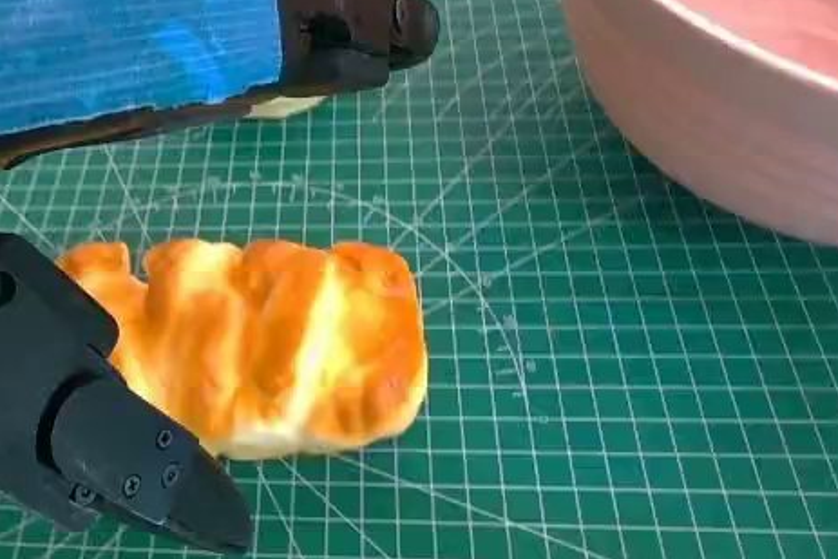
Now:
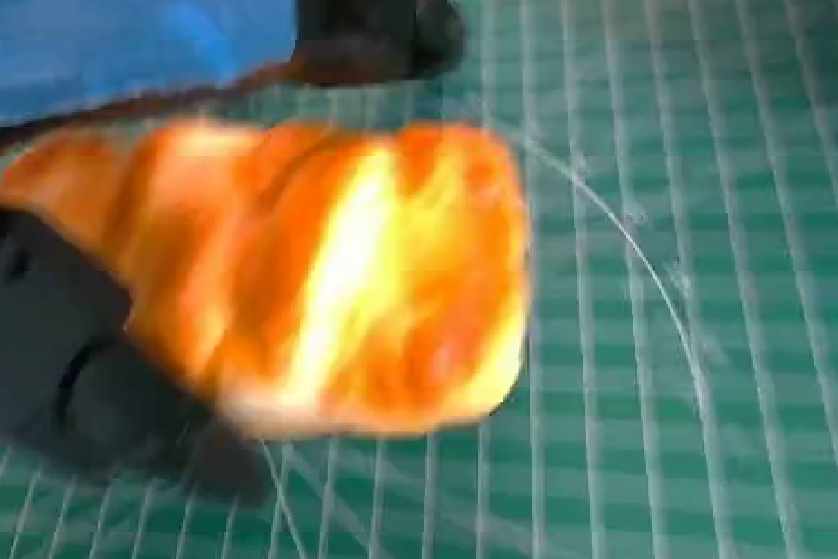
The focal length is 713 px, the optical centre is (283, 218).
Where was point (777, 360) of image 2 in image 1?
[568, 373]
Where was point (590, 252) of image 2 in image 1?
[458, 310]
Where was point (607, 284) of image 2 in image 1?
[469, 331]
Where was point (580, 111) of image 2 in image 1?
[448, 216]
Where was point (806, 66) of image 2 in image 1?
[582, 186]
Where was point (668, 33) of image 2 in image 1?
[501, 160]
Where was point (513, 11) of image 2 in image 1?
[399, 139]
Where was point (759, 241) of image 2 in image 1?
[557, 299]
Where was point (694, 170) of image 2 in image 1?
[519, 254]
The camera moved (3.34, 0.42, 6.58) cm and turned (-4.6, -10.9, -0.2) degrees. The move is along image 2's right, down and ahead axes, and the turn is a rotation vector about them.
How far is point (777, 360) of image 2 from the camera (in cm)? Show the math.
Same point in image 1: (568, 373)
Lens distortion: small
Without the rotation = (568, 373) rotated by (4.6, 10.9, 0.2) degrees = (734, 328)
Shift in x = 734 - 777 = -43 px
Pixels from centre = 734 - 283 = 451 px
Depth = (focal length * move right - pixels from centre * move ahead) / shift = (713 * 3.34 - 451 * 6.58) / (-43) = (2381.42 - 2967.58) / (-43) = -586.16 / (-43) = 13.6 cm
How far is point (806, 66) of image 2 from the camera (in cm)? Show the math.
Same point in image 1: (582, 186)
Lens distortion: small
Without the rotation = (582, 186) rotated by (4.6, 10.9, 0.2) degrees = (761, 123)
Shift in y = 123 - 66 = 57 px
Pixels from centre = 123 - 218 = -95 px
Depth = (focal length * move down - pixels from centre * move ahead) / shift = (713 * 0.42 - (-95) * 6.58) / 57 = (299.46 - (-625.1)) / 57 = 924.56 / 57 = 16.2 cm
